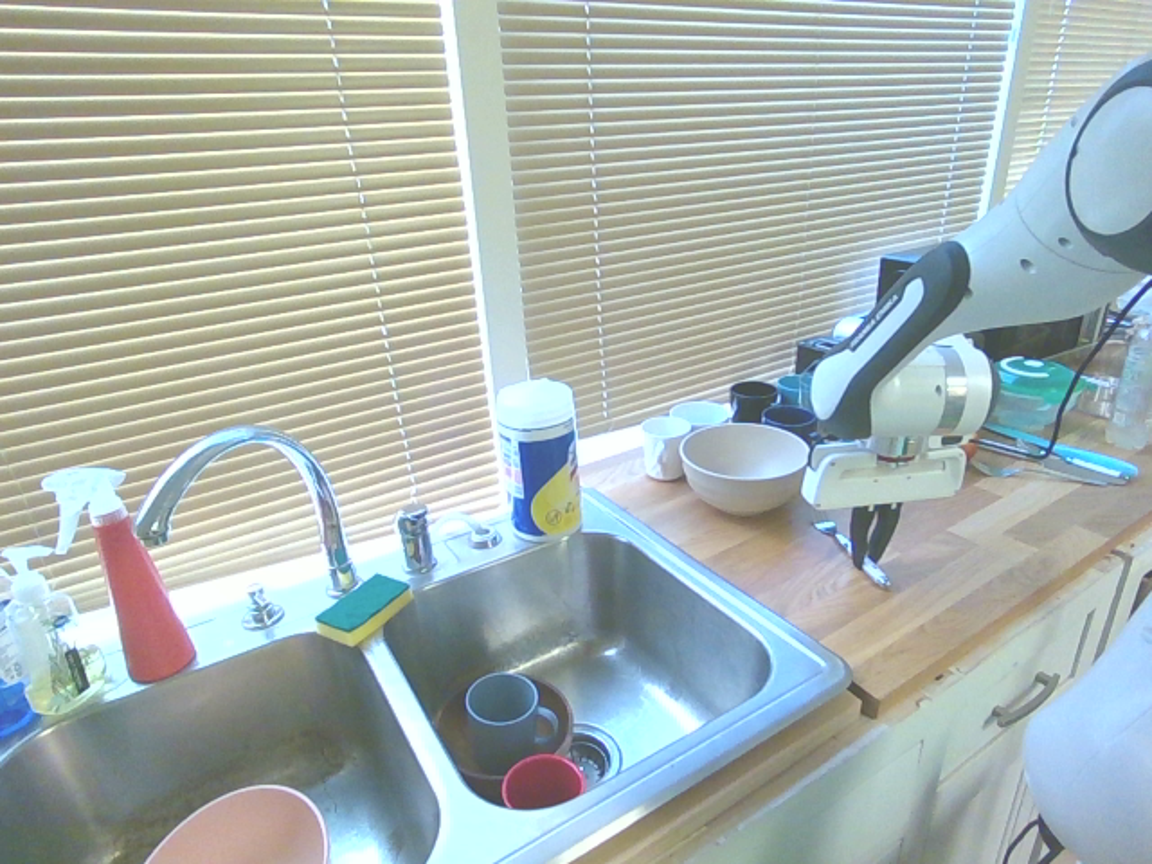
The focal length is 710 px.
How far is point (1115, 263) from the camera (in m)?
0.472
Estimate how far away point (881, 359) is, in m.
0.629
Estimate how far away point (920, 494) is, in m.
0.870
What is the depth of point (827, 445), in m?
0.838
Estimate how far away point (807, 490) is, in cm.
85.7
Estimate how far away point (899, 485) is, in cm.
85.9
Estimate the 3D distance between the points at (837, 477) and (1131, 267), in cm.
40.9
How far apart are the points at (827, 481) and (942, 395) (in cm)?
18.9
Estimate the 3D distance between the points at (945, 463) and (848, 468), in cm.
12.7
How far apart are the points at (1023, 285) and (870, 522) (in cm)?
43.0
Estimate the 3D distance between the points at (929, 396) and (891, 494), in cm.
21.0
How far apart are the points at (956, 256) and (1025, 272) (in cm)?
5.2
